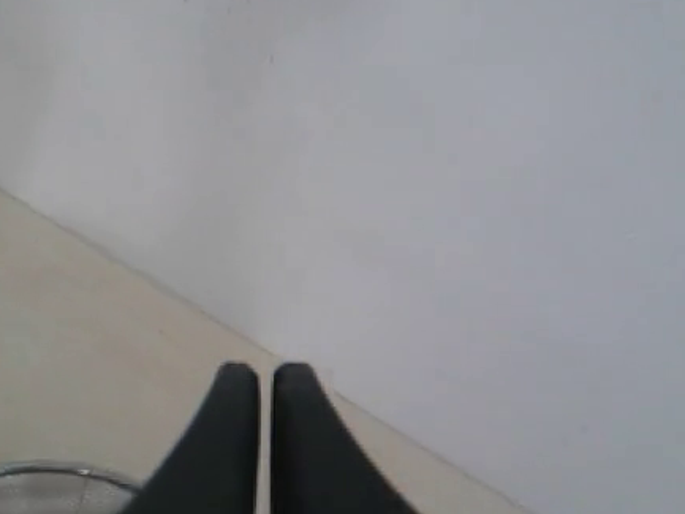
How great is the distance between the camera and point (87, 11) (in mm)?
657

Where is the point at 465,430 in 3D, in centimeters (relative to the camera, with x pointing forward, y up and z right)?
(68.8, -14.7, 10.4)

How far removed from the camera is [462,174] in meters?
0.581

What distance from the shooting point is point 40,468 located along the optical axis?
0.468 metres

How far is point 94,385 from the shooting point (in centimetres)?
65.2

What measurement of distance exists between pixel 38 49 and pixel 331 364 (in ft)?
1.308

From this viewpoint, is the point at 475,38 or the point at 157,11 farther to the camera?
the point at 157,11

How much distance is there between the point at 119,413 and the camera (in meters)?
0.636

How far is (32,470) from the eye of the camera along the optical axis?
1.529ft

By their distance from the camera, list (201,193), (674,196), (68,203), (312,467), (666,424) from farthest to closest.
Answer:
(68,203) → (201,193) → (666,424) → (674,196) → (312,467)

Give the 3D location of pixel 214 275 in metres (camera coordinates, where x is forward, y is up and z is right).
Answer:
(0.734, -0.018, -0.122)

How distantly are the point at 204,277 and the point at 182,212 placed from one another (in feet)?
0.224

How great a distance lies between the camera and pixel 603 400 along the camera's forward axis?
0.620m

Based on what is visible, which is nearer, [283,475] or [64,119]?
[283,475]

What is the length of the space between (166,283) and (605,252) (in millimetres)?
409

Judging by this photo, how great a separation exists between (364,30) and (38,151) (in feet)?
1.253

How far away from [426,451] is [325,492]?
0.653m

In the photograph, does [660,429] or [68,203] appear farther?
[68,203]

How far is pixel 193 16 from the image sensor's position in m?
0.614

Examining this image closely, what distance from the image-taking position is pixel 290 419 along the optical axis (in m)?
0.097

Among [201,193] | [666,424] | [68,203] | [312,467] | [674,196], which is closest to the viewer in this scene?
[312,467]

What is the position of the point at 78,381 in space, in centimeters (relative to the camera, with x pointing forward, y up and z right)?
(64.8, -10.5, -22.1)

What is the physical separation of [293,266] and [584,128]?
0.274 metres
